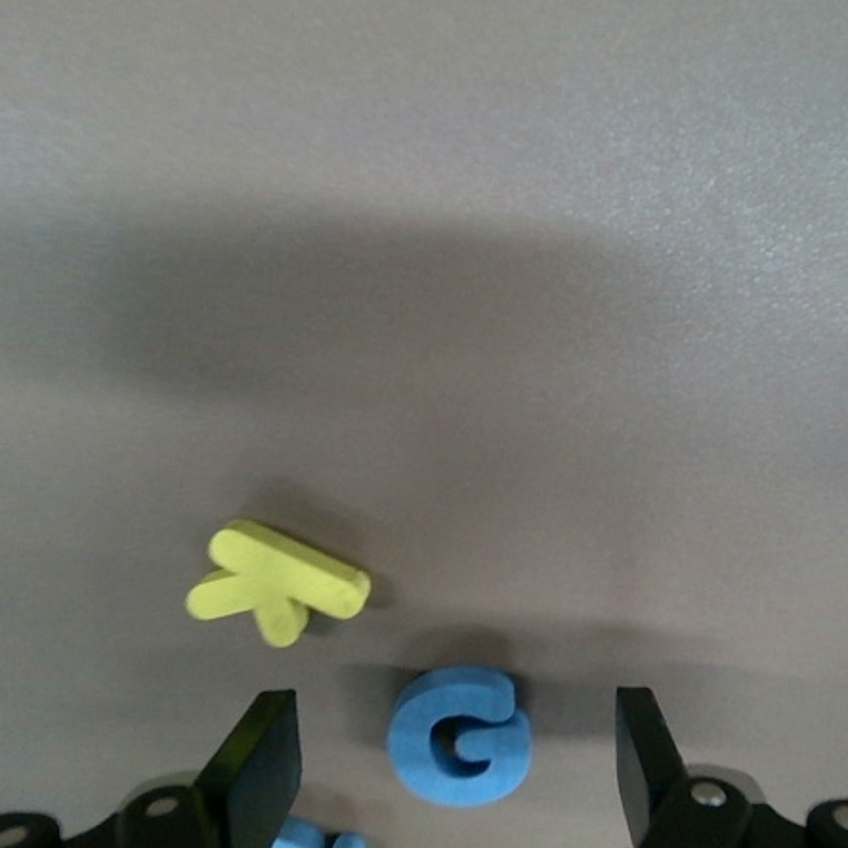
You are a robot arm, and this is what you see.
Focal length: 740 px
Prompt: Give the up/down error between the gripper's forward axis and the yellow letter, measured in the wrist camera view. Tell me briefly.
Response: A correction of 3.4cm up.

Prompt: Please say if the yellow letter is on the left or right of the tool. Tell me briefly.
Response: Should be left.

